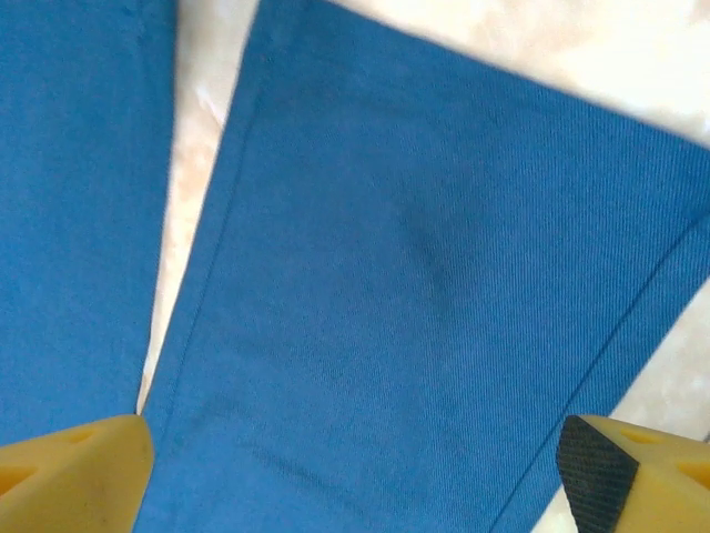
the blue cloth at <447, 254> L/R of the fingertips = right
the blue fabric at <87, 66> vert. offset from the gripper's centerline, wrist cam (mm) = 71 up
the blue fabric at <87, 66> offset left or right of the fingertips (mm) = 146 to the left
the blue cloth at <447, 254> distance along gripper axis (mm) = 119
